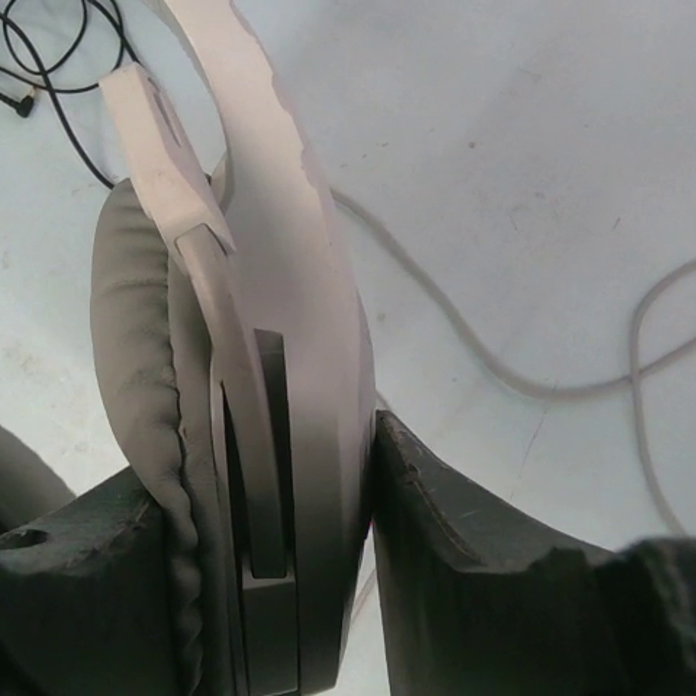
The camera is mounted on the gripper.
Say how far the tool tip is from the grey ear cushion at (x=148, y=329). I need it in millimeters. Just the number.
57
